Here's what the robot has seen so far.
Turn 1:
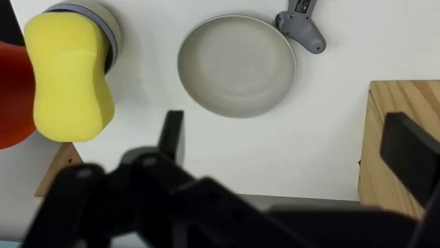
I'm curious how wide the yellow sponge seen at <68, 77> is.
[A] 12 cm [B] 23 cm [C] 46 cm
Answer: [A]
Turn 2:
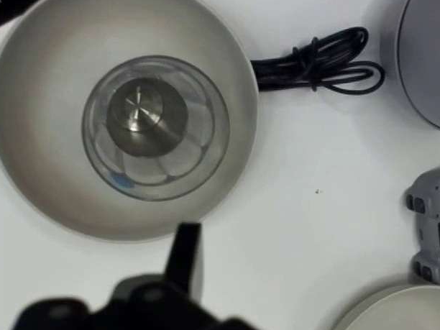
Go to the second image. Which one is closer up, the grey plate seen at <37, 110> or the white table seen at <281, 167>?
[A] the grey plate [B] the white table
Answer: [A]
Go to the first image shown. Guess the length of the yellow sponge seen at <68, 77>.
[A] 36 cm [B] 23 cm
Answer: [B]
